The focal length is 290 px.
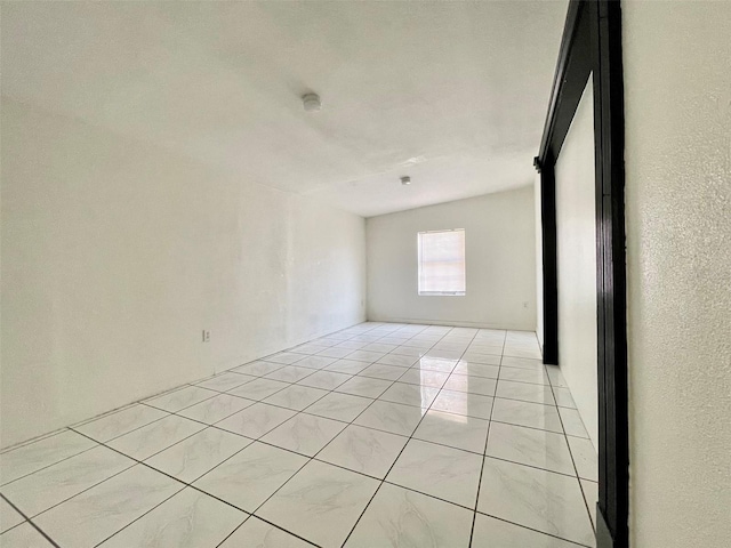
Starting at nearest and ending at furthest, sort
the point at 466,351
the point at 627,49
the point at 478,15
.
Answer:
1. the point at 627,49
2. the point at 478,15
3. the point at 466,351

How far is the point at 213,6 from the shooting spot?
1.31m

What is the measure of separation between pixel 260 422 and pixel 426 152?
2908mm

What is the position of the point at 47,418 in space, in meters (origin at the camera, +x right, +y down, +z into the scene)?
(-2.14, 0.97, 1.93)

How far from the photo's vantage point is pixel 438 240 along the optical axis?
18.7ft

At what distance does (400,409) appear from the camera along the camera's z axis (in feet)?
7.13

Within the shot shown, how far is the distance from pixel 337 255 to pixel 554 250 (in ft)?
11.2

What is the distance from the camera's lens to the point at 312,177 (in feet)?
11.8

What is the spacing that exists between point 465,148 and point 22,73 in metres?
3.31

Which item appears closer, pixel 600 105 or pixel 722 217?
pixel 722 217

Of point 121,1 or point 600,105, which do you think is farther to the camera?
point 121,1

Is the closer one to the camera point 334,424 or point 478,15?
point 478,15

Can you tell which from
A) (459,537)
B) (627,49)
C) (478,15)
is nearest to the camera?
(627,49)

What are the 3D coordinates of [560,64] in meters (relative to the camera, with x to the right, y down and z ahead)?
(1.14, -1.23, 1.68)

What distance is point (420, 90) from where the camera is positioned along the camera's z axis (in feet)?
6.48

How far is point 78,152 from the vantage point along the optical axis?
2117 mm

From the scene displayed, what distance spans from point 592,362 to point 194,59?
2855mm

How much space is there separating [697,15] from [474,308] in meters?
5.05

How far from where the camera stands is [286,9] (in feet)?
4.42

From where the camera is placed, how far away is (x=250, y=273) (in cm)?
354

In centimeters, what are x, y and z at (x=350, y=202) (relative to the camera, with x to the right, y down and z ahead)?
(-27, -125, 503)

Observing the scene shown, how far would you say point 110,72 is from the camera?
165cm

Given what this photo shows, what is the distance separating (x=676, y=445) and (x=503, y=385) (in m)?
2.09
